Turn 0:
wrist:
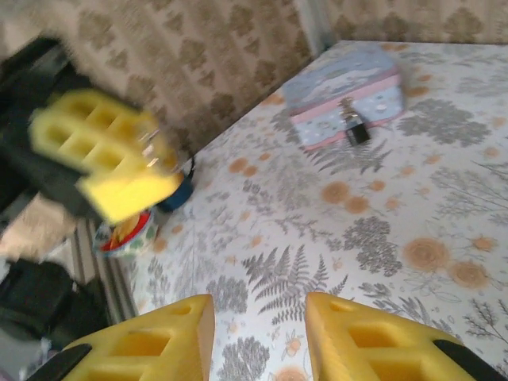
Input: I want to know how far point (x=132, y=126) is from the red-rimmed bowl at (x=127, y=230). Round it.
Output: 0.39 meters
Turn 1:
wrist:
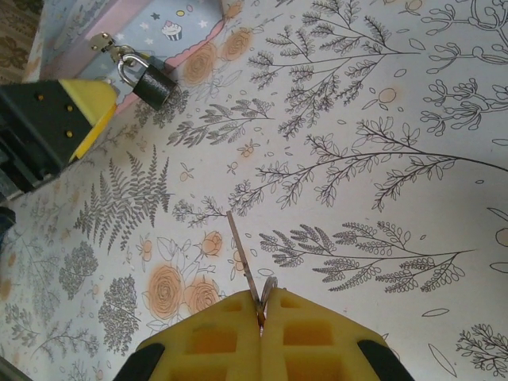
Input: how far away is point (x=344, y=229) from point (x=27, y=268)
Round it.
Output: 0.41 meters
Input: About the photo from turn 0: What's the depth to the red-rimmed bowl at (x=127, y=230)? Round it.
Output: 0.50 meters
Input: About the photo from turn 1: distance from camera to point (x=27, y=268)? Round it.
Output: 0.39 meters
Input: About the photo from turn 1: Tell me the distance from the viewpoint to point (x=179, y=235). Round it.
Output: 0.24 meters
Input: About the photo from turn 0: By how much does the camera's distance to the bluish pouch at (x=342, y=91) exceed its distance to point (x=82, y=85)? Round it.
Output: 0.32 meters
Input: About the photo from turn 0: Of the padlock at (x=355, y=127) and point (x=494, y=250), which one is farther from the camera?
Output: the padlock at (x=355, y=127)
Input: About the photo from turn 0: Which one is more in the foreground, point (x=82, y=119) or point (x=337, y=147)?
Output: point (x=82, y=119)
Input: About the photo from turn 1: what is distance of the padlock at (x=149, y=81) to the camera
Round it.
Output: 0.27 meters
